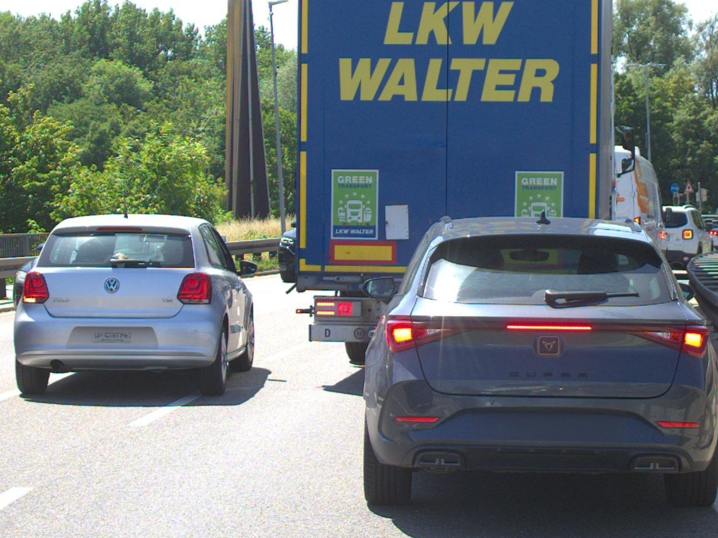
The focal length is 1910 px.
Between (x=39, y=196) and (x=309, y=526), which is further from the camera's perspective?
(x=39, y=196)

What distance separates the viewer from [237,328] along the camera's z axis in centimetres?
1538

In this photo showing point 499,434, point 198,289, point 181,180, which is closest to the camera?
point 499,434

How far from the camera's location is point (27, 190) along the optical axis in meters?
50.8

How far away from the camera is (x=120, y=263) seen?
14591 millimetres

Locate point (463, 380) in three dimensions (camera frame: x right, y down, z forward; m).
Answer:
(0.47, 0.50, 8.58)

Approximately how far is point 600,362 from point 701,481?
0.95m

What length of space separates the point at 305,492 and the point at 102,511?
3.76ft

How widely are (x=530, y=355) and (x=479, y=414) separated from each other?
35cm

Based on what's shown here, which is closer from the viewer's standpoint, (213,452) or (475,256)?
(475,256)

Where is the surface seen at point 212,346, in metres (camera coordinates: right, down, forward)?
(-1.14, 0.60, 14.84)

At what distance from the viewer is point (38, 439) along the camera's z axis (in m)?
12.2

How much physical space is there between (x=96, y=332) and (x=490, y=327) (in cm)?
657

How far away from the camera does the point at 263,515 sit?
9269 mm

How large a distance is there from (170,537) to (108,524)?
0.36 m

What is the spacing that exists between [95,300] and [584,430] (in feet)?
22.6

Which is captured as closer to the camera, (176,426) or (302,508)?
(302,508)

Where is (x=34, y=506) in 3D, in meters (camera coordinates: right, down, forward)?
(-1.61, 1.17, 9.48)

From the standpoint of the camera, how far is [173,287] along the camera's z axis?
1469 cm

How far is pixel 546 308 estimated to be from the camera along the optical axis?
8622mm

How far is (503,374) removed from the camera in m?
8.62

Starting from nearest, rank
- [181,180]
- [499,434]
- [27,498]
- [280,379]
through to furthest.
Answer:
[499,434]
[27,498]
[280,379]
[181,180]

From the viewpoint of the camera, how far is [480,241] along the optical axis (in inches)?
355
